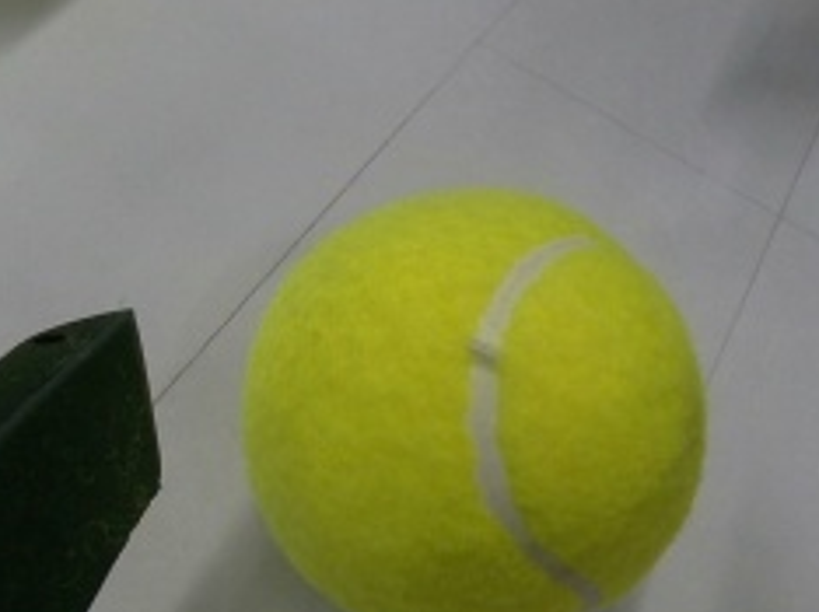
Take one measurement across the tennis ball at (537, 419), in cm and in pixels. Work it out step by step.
Actual size ~ 5.9 cm
Edges: (246, 419), (701, 419)
Size in pixels = 701 - 246 = 455 px
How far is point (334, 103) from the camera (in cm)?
18.3
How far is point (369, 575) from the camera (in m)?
0.091
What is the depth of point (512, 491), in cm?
8.5
